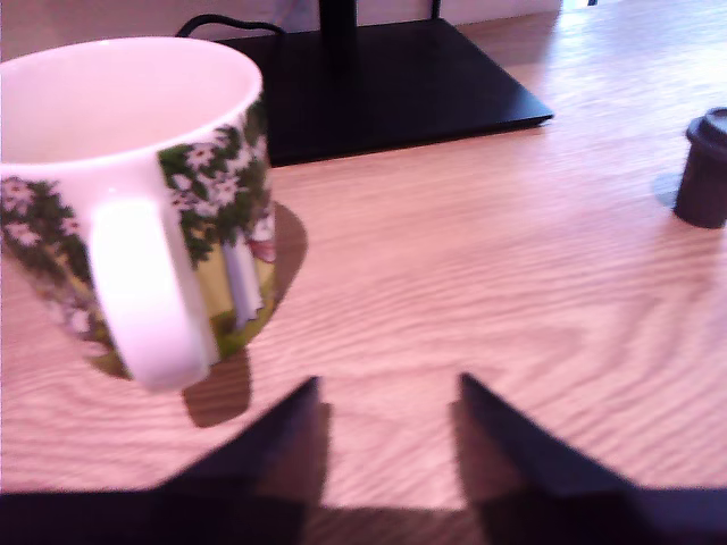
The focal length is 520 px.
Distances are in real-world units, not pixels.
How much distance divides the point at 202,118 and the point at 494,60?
0.874ft

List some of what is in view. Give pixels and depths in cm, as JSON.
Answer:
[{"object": "coffee cup", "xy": [138, 193], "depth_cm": 11.5}, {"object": "coffee capsule", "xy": [703, 169], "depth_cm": 20.4}]

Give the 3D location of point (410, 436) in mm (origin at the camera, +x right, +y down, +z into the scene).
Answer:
(14, 47, 149)

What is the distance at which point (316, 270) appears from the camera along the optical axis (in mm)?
204

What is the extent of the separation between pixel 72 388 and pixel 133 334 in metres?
0.077

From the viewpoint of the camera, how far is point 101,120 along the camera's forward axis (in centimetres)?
17.6

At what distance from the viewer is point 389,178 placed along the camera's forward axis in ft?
0.837

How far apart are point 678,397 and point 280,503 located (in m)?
0.126

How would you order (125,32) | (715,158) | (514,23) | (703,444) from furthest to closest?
(514,23) → (125,32) → (715,158) → (703,444)

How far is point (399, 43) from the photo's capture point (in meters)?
0.375

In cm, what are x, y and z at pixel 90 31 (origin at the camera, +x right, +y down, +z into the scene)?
(-18.7, -16.6, 35.6)

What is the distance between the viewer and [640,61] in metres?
0.367

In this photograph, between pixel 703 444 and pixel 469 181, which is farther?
pixel 469 181

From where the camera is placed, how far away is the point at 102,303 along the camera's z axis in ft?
0.344

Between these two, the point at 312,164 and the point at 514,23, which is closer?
the point at 312,164

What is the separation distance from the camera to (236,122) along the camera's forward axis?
12.6 centimetres

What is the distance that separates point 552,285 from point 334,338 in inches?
3.35

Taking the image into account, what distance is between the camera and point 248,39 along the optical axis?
15.32 inches
